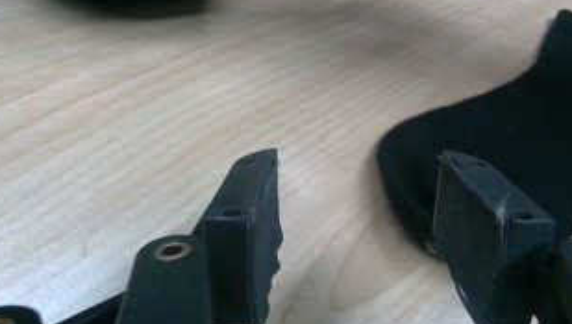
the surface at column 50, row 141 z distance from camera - 14.6 cm
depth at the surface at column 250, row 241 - 7.1 cm
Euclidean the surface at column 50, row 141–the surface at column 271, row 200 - 9.8 cm
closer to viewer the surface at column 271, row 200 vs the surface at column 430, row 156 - The surface at column 271, row 200
